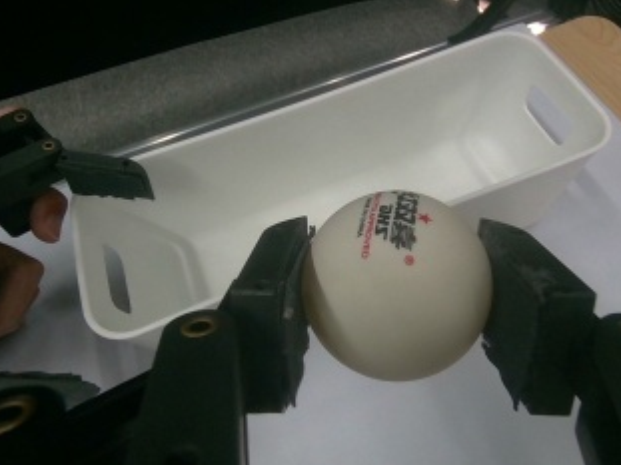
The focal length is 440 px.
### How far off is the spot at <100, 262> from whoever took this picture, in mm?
234 millimetres

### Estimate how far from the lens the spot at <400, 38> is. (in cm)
133.7 centimetres

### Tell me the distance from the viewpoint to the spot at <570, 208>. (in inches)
11.7 inches

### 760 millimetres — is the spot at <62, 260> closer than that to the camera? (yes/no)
yes

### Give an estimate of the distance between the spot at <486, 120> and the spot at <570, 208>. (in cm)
8.8 centimetres

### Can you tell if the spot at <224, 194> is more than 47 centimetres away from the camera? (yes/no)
no

